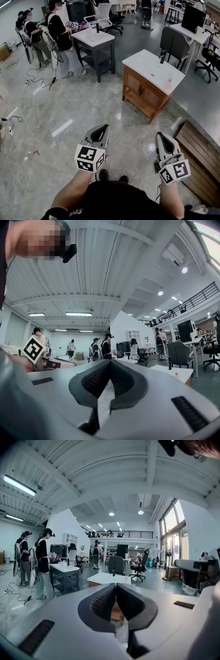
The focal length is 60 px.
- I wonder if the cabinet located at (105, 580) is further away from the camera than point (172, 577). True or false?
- False
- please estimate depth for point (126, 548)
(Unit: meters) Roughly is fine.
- Point (126, 548) is at a depth of 2.2 m.
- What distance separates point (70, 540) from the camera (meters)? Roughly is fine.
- The depth of point (70, 540) is 3.9 m.
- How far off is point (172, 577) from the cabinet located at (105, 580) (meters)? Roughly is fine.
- A straight line from the cabinet located at (105, 580) to point (172, 577) would be 3.0 m long.
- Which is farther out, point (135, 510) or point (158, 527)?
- As for point (135, 510) and point (158, 527), the farther away is point (135, 510).
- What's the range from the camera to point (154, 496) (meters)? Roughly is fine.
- In this image, the depth of point (154, 496) is roughly 3.5 m.
